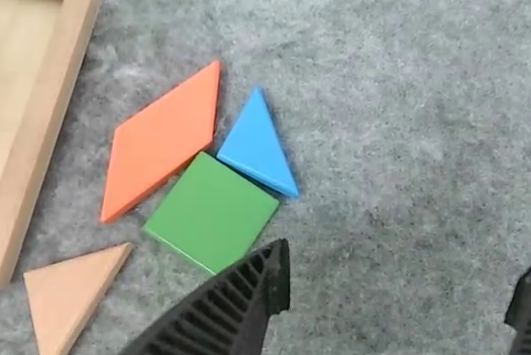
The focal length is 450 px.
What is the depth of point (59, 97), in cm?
16.9
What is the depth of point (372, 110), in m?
0.194
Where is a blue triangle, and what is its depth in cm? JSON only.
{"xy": [256, 146], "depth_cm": 17.6}
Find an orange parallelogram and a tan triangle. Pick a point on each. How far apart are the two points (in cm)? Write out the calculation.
Orange parallelogram: pixel (160, 153), depth: about 16.9 cm
Tan triangle: pixel (72, 292), depth: about 15.4 cm
Gap in the image plane: about 5.4 cm
Depth gap = 16.9 - 15.4 = 1.5 cm
Straight-line distance = sqrt(gap in the image plane^2 + depth gap^2) = sqrt(5.4^2 + 1.5^2) = 5.6 cm
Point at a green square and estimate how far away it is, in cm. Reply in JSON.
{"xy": [213, 214], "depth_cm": 16.7}
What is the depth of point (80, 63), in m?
0.178
